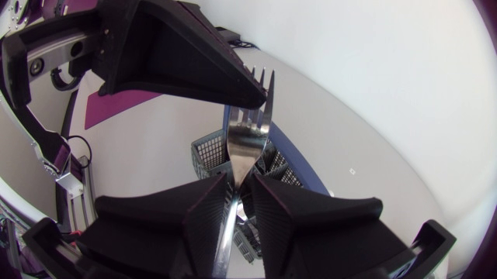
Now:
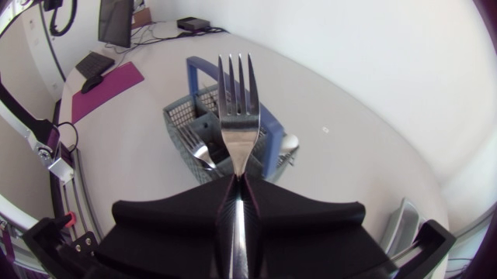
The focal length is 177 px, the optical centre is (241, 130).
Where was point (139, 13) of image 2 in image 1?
hidden
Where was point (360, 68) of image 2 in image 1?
[391, 106]
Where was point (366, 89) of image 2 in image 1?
[393, 128]
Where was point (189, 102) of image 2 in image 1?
[220, 137]
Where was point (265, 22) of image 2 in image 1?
[299, 43]
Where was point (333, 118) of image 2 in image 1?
[360, 158]
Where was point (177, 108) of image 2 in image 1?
[207, 142]
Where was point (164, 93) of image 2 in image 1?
[189, 112]
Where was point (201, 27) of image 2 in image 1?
[231, 40]
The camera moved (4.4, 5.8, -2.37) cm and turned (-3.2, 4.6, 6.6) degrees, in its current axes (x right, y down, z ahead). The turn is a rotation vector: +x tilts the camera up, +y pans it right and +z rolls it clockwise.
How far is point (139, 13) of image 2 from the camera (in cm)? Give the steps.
In image 1: hidden, so can't triangulate
Estimated depth ≈ 146.0 cm
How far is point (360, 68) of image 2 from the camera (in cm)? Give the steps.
In image 1: (391, 106)
Lens distortion: too large to triangulate
Estimated depth ≈ 51.7 cm
